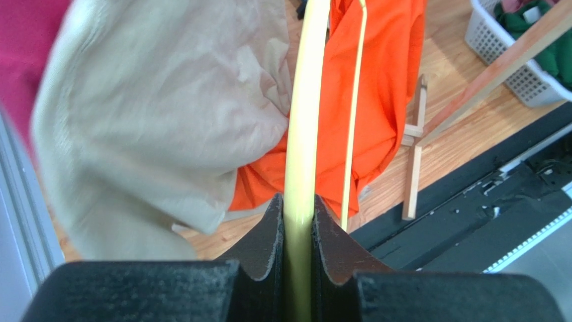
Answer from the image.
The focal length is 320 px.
For my depth test, please say which of the spot at [138, 17] and the spot at [260, 194] is the farther object. Answer in a sentence. It's the spot at [260, 194].
Measured from the camera, is the spot at [537, 48] farther than the spot at [514, 10]? no
What's the camera's distance to the spot at [42, 276]? In centimetres, please. Tell me briefly. Looks like 49.8 cm.
Distance of the spot at [397, 114] from the lens? In centimetres, please. Tell me briefly. 48.9 cm or so.
Taking 100 cm as the threshold, is the spot at [543, 205] beyond it from the camera? no
